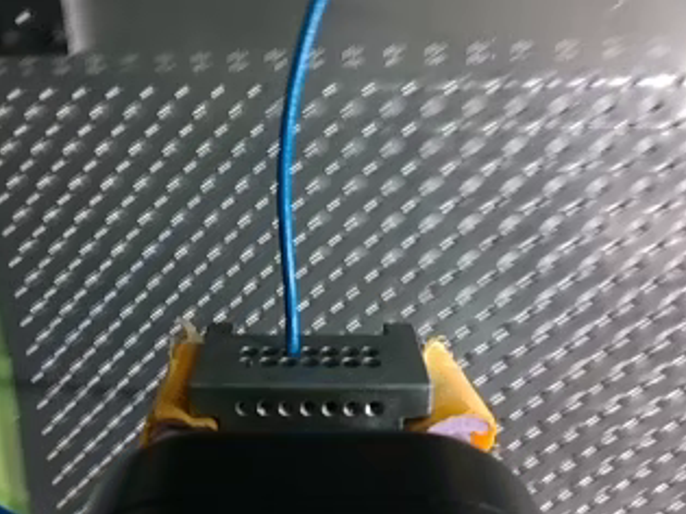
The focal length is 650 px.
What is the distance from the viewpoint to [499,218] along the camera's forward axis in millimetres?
345

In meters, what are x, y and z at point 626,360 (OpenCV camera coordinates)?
(0.150, 0.055, 0.359)

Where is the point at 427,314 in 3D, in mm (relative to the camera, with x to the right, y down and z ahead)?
(47, 32, 366)

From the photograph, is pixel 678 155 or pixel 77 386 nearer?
pixel 678 155

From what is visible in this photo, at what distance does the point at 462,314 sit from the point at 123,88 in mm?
222

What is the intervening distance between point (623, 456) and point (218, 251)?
25.6 centimetres

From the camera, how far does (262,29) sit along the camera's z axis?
0.332m

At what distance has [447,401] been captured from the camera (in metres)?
0.120

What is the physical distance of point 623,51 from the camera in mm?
314

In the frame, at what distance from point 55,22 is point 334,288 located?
0.205 meters

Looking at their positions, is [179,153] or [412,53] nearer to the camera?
[412,53]

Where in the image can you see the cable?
(286,192)

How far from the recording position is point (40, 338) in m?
0.407

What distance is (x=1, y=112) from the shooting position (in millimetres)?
364

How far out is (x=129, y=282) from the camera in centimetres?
38.6

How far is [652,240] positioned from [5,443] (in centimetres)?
42.1

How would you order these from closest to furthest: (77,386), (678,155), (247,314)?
(678,155)
(247,314)
(77,386)

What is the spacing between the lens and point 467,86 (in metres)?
0.327

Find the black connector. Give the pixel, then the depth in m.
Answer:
(310,373), 0.115 m
